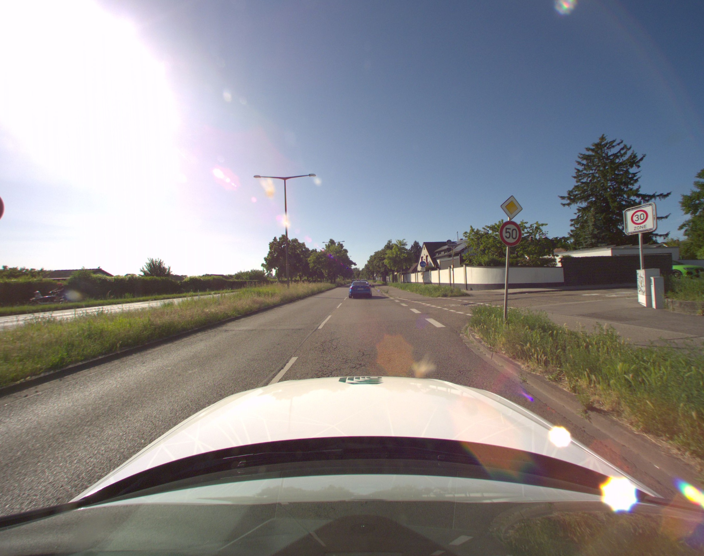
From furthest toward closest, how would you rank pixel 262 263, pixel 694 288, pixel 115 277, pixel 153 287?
pixel 262 263 > pixel 153 287 > pixel 115 277 > pixel 694 288

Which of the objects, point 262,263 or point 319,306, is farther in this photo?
point 262,263

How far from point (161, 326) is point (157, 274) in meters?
41.9

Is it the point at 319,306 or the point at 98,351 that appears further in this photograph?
the point at 319,306

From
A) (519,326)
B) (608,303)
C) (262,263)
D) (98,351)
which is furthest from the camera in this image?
(262,263)

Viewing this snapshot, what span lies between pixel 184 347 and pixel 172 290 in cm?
3972

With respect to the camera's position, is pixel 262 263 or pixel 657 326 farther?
pixel 262 263

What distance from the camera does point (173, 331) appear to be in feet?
24.2

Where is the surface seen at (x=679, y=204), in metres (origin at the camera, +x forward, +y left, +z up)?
(42.88, -52.58, 11.54)

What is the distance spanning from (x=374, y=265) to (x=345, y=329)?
174 ft

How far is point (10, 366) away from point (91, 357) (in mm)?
1050

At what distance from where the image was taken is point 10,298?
69.0 feet

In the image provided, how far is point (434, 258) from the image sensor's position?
159ft

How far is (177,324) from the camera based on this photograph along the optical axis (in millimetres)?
7799

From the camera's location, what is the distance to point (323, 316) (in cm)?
1067

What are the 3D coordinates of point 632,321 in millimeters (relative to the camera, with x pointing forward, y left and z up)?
(6406, -6704, -1083)

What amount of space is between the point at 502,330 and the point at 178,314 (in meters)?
9.23

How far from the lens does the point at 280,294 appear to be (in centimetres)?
1828

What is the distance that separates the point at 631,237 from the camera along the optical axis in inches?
1532

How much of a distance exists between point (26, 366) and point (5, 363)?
0.22m

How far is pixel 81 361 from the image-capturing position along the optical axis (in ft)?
16.1

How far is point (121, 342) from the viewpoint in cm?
592

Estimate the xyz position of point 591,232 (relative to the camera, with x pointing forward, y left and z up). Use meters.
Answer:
(38.07, -33.85, 6.26)
